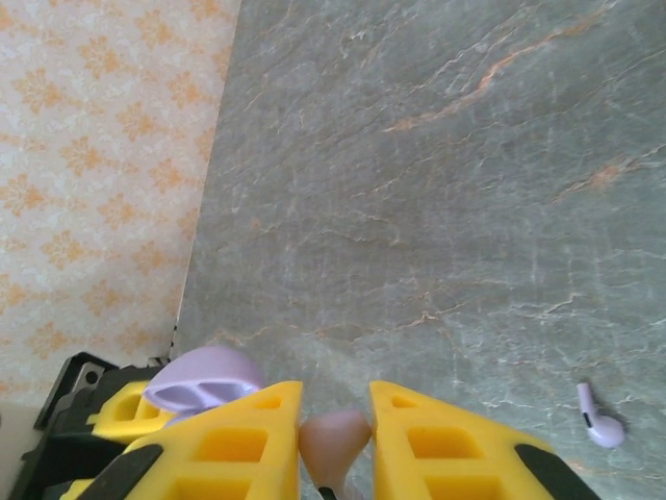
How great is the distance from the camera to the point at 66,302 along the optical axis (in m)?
0.621

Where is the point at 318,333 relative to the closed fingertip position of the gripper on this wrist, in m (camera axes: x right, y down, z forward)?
(-0.018, 0.051, 0.309)

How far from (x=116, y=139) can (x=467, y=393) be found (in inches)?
23.88

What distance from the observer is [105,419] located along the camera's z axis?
6.05 inches

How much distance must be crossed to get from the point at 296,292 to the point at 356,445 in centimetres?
34.6

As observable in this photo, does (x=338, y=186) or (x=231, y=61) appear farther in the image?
(x=231, y=61)

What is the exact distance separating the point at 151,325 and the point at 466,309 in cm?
60.6

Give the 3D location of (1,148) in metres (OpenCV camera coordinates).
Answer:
(-0.445, -0.130, 0.534)

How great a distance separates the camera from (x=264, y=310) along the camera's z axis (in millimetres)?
475

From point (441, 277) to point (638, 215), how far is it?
5.06 inches

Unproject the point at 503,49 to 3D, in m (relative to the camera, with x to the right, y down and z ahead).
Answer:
(0.120, -0.142, 0.292)

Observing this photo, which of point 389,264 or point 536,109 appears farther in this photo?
point 389,264

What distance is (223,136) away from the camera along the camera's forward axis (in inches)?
23.98

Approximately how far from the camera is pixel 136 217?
0.662 metres

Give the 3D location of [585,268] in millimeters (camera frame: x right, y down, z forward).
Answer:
(146, 13, 238)

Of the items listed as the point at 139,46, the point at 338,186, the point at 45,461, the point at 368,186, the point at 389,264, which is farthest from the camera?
the point at 139,46

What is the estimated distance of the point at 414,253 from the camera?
0.329m

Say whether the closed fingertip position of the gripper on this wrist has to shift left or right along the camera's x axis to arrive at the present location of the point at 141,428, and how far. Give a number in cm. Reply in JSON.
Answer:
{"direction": "left", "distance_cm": 7.3}

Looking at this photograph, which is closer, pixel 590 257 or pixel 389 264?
pixel 590 257

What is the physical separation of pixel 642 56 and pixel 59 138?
664mm

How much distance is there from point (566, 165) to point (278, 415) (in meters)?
0.249

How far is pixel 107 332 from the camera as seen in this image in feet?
2.199

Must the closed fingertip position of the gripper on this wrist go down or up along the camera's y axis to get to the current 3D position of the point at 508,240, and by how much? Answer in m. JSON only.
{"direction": "up", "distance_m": 0.040}

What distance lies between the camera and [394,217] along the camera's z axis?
1.141 ft

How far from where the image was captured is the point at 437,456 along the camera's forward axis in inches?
2.83

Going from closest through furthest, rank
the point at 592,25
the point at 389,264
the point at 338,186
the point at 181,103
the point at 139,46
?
1. the point at 592,25
2. the point at 389,264
3. the point at 338,186
4. the point at 139,46
5. the point at 181,103

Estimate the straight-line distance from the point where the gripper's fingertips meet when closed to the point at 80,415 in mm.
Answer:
124
